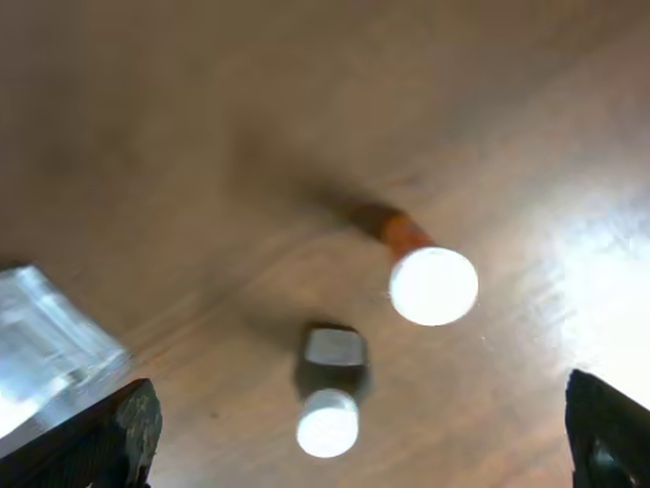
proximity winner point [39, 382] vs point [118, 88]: Point [39, 382]
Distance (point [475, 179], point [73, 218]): 0.296 m
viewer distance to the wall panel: Not in this picture
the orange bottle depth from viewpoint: 0.183 m
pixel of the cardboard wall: No cardboard wall visible
